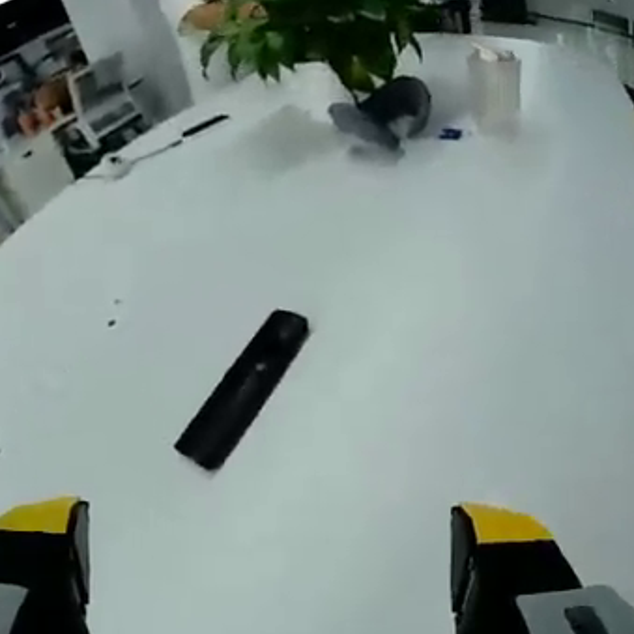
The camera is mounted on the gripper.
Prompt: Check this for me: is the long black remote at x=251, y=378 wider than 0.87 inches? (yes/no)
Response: yes

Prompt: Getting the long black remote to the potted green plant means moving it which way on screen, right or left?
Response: right

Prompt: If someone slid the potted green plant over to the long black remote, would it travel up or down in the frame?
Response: down

